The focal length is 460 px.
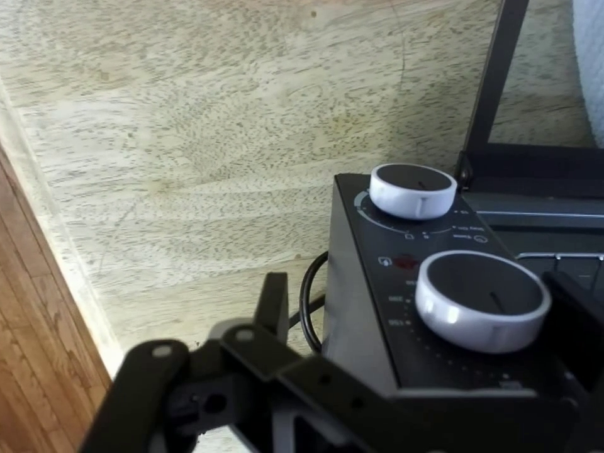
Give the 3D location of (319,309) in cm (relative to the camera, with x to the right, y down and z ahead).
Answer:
(1.2, 5.8, 32.1)

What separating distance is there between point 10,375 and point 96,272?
4.249 feet

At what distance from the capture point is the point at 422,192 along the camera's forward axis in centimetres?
20.7

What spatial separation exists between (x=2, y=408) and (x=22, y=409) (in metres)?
0.053

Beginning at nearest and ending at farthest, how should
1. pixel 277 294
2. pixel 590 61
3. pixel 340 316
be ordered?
pixel 277 294
pixel 340 316
pixel 590 61

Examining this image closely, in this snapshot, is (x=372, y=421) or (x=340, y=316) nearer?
(x=372, y=421)

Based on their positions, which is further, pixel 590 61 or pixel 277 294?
pixel 590 61

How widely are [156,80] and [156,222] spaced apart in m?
0.086

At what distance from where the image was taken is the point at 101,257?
0.303m

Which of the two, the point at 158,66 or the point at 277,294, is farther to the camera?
the point at 158,66

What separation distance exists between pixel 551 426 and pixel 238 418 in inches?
2.81

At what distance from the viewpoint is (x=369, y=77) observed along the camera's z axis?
0.272 m

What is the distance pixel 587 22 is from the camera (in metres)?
0.250

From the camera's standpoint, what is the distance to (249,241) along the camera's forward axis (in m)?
0.305

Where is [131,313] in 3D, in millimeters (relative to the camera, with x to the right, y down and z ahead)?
(-115, 59, 319)

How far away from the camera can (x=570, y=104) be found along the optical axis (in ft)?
0.929

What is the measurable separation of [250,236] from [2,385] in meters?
1.393

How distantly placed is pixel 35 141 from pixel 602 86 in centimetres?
33.2

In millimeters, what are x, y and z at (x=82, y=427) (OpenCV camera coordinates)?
(-661, 607, 1425)

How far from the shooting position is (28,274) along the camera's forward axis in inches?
48.57

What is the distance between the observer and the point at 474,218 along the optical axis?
0.752 feet

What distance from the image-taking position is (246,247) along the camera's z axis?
0.307m

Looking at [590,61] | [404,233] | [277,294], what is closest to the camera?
[277,294]
